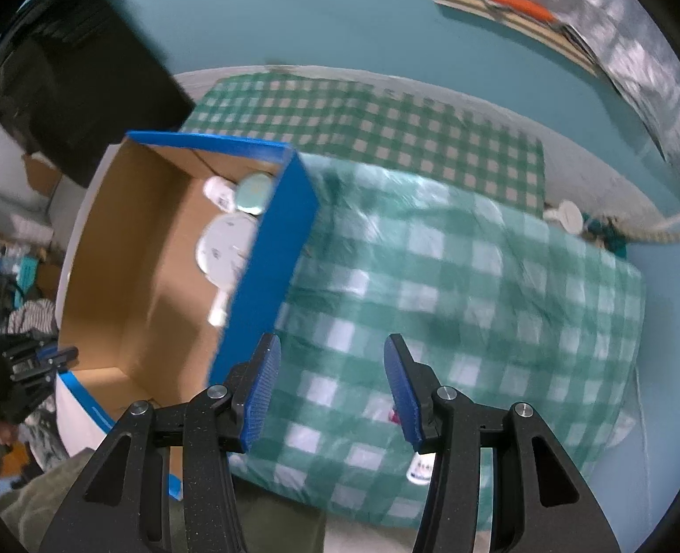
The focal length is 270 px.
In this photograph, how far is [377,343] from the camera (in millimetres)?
255

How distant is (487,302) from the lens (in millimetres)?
247

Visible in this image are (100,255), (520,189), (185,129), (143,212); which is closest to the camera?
(100,255)

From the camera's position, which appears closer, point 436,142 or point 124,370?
point 124,370

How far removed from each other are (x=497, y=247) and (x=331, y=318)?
19.0 centimetres

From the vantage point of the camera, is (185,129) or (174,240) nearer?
(174,240)

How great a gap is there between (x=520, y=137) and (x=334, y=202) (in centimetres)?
70.1

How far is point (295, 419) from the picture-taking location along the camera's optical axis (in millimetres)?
251

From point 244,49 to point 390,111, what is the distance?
0.534 m

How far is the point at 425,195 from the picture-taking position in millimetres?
270

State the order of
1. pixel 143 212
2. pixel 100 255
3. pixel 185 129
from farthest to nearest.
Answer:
pixel 185 129, pixel 143 212, pixel 100 255

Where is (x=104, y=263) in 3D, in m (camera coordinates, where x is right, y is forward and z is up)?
(-0.285, 0.237, 0.014)

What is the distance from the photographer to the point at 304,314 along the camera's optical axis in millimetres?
266

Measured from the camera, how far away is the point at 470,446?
0.052 m

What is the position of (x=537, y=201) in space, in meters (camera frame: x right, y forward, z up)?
(0.530, 0.565, 0.195)

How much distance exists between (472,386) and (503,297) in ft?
0.318

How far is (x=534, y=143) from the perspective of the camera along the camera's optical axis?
579mm

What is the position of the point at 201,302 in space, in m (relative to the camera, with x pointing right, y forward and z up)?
(-0.157, 0.280, -0.030)

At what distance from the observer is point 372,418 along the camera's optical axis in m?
0.243

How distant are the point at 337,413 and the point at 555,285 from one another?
0.277m

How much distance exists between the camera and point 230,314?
6.42 inches

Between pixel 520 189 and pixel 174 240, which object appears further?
pixel 520 189

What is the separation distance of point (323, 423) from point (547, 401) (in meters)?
0.256
